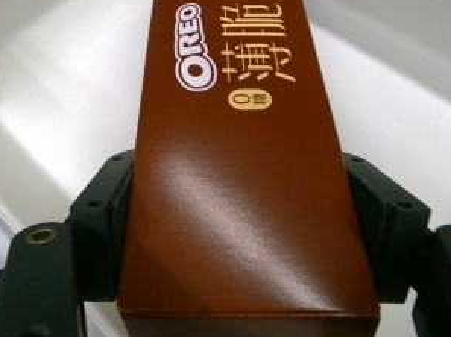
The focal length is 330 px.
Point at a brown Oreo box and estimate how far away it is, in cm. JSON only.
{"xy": [246, 272], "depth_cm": 7.2}
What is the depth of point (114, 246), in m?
0.074
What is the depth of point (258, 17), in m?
0.133
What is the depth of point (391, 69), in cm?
17.3
